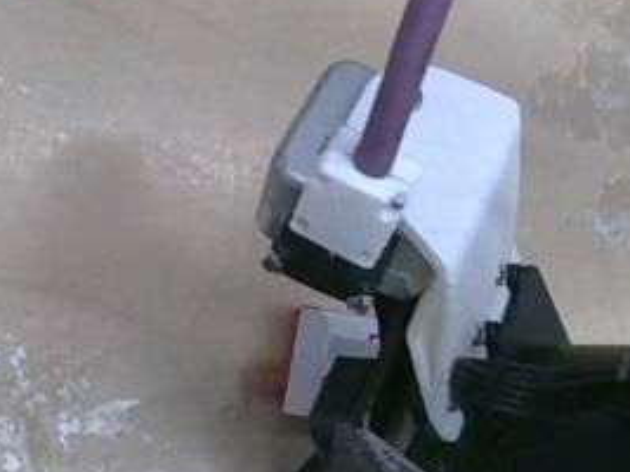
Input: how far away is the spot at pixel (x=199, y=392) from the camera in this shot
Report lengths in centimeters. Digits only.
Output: 33.8
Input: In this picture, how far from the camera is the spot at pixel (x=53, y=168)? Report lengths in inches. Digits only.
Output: 12.3
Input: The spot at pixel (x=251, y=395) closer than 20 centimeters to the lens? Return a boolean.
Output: false
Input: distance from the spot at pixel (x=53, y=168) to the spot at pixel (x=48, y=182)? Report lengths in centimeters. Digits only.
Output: 0.5
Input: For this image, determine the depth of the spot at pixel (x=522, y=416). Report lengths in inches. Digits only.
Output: 9.5
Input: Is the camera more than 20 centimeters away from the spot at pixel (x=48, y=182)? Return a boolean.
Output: true
